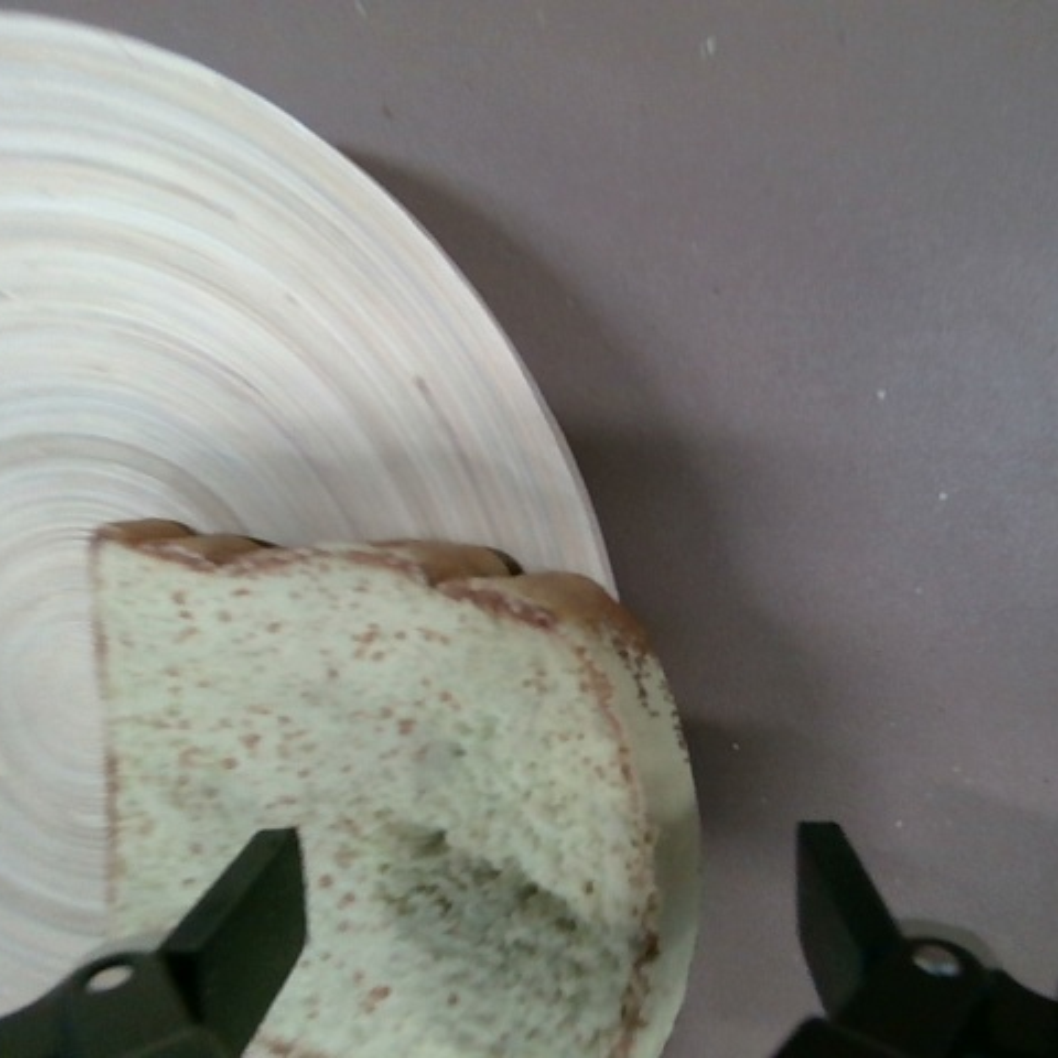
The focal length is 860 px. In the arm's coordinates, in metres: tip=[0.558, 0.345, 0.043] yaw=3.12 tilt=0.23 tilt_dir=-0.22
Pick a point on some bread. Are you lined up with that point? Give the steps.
Bread: at (457, 721)
Going straight down, the gripper lands at: (550, 842)
Offset right in the picture ≈ -0.014 m
Offset up in the picture ≈ 0.026 m
Picture right, in the arm's axes = (cos(yaw), sin(yaw)) = (cos(3.12), sin(3.12)) = (-1.000, 0.022)
Picture up, in the arm's axes = (-sin(yaw), cos(yaw)) = (-0.022, -1.000)
Move = offset right · picture right + offset up · picture up = -0.014 · (-1.000, 0.022) + 0.026 · (-0.022, -1.000) = (0.013, -0.026) m
Goal = tip + move = (0.558, 0.345) + (0.013, -0.026) = (0.571, 0.319) m
Length of the move = √(0.013² + (-0.026)²) = 0.029 m
Lined up (within 0.02 m)? 0.029 ≥ 0.02, so no
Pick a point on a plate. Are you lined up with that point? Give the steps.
Plate: at (168, 309)
Going straight down, the gripper lands at: (550, 842)
Offset right in the picture ≈ -0.088 m
Offset up in the picture ≈ 0.108 m
Picture right, in the arm's axes = (cos(yaw), sin(yaw)) = (cos(3.12), sin(3.12)) = (-1.000, 0.022)
Picture up, in the arm's axes = (-sin(yaw), cos(yaw)) = (-0.022, -1.000)
Move = offset right · picture right + offset up · picture up = -0.088 · (-1.000, 0.022) + 0.108 · (-0.022, -1.000) = (0.086, -0.110) m
Goal = tip + move = (0.558, 0.345) + (0.086, -0.110) = (0.644, 0.235) m
Length of the move = √(0.086² + (-0.110)²) = 0.140 m
Lined up (within 0.02 m)? 0.140 ≥ 0.02, so no
